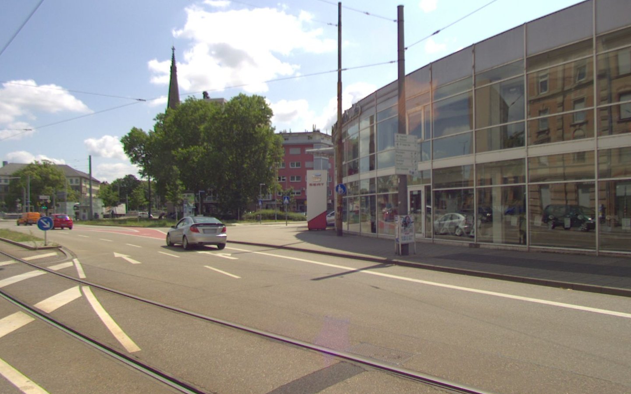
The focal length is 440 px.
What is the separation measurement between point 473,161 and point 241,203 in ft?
155

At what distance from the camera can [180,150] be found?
64363 millimetres

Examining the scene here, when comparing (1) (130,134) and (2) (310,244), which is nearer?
(2) (310,244)

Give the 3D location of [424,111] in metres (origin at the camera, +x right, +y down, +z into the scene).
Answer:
(4.51, -3.42, 18.01)

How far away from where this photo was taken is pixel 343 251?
52.8 ft

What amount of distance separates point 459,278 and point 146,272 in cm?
742

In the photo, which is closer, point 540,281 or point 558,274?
point 540,281

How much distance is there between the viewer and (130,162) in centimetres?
7882

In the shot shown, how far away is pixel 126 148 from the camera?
77.5 m

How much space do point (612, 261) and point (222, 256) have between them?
462 inches

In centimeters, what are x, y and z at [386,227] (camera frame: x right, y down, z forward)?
(367, 154, 2231)

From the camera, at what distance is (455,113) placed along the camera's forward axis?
2101cm

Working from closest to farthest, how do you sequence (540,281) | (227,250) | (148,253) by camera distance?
(540,281) < (148,253) < (227,250)

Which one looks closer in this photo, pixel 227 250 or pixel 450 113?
pixel 227 250

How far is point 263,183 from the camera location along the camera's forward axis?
219 feet

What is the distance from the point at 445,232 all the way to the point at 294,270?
876 centimetres

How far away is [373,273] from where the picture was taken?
10.6 metres

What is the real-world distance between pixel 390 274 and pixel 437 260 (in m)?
2.60

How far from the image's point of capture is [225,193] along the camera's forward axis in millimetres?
68655

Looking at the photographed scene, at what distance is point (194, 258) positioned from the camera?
14.8 meters

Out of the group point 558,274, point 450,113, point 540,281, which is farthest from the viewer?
point 450,113

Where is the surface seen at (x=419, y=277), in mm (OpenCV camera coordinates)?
(2350, 1774, 9815)

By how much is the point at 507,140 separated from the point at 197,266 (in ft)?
40.4
